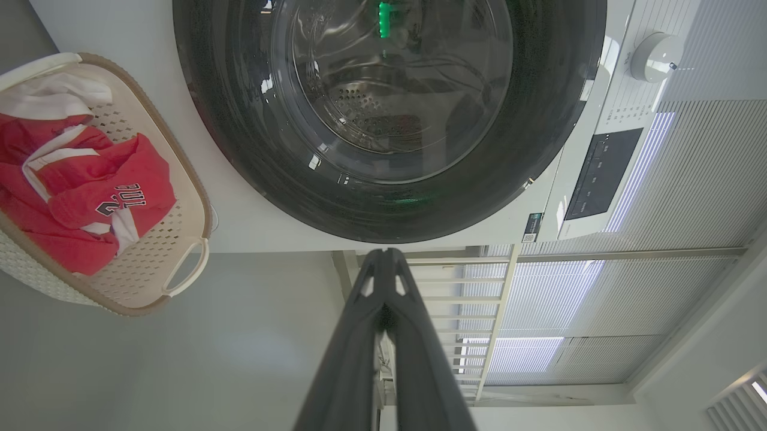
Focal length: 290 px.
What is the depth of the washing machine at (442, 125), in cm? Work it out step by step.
Real size ≈ 63.3 cm
Edges: (205, 125), (649, 125)
Size in pixels = 649 − 205 = 444 px
Depth = focal length × real size ÷ size in pixels = 290 × 63.3 ÷ 444 = 41.3 cm
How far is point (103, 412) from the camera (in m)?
0.437
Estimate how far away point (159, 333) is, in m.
0.555
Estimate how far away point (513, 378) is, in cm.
301.7
